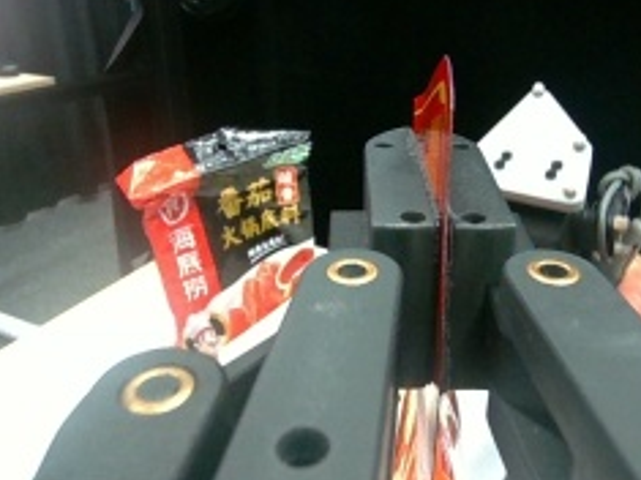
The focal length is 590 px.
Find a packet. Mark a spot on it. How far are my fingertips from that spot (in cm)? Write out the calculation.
Where the fingertips would meet: pixel (404, 179), depth ≈ 10.8 cm
Packet: pixel (219, 197), depth ≈ 45.9 cm
Forward = object depth - fingertip depth = 45.9 - 10.8 = 35.1 cm
Right of the fingertips ≈ -12.8 cm
Down from the fingertips ≈ -0.1 cm
Distance = √(forward² + right² + down²) = √(35.1² + (-12.8)² + (-0.1)²) = 37.4 cm
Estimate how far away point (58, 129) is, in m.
2.475
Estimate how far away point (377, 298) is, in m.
0.073
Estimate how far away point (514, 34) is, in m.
1.133
